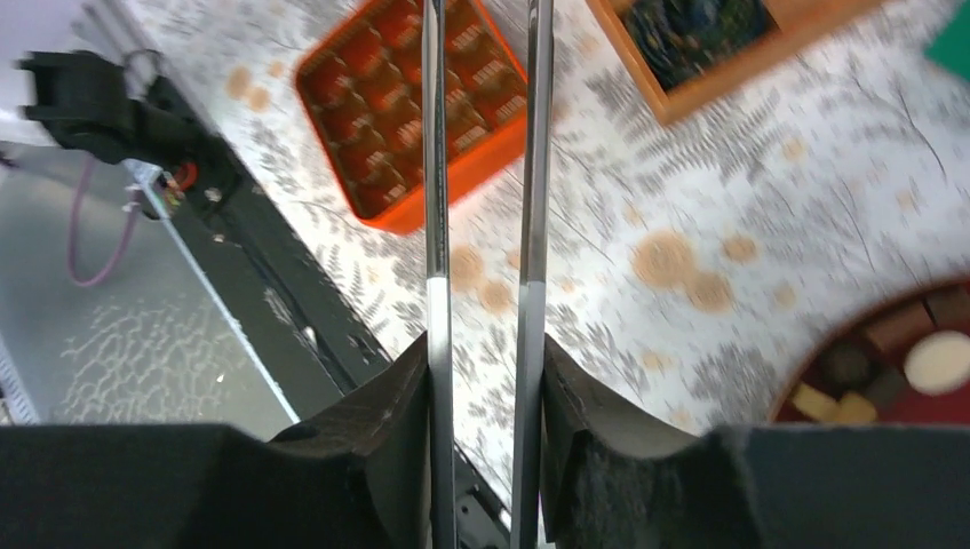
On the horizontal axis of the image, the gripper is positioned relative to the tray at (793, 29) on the left.
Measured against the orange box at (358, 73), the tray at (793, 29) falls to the right in the image.
